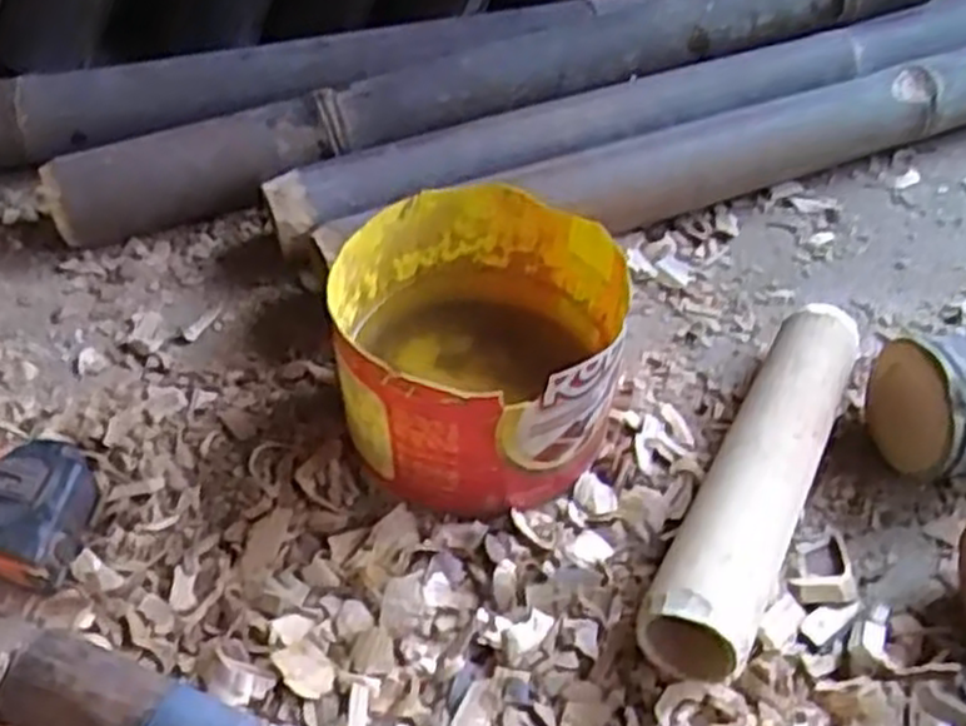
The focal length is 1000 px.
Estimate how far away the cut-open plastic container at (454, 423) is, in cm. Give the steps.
Endpoints: (477, 183), (477, 514)
True size ≈ 17.6 cm
Apparent size = 514 − 183 = 331 px
Distance = focal length × true size / apparent size = 1000 × 17.6 / 331 = 53.2 cm
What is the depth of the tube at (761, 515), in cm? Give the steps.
Endpoints: (834, 305), (674, 677)
True size ≈ 20.6 cm
Apparent size = √((834 − 674)² + (677 − 305)²) = 405 px
Distance = focal length × true size / apparent size = 1000 × 20.6 / 405 = 50.9 cm
